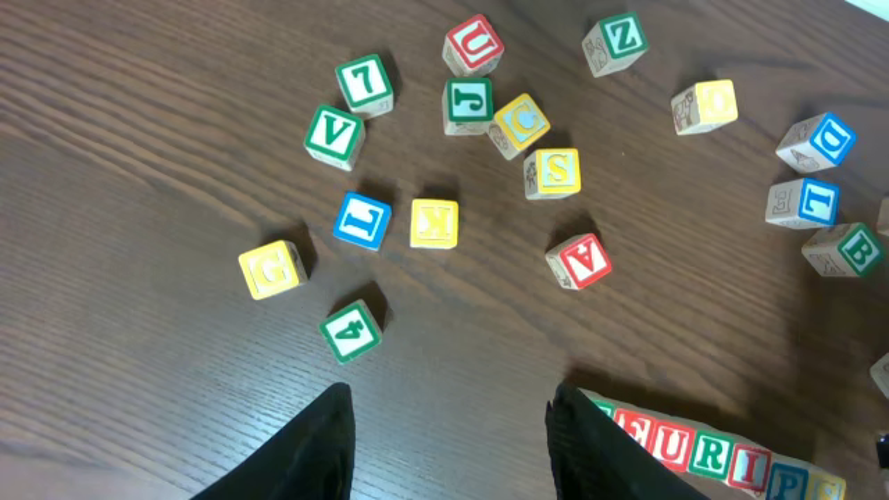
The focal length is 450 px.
(1) Would the hand remain short of the pale-yellow-topped cube at x=434, y=213 following a 0.27 m forward move along its axis? Write 1 for yes and 0 for no.
Solution: 0
(2) How far should you strafe to line up with the pale-yellow-topped cube at x=434, y=213?
Solution: 0.009 m to the left
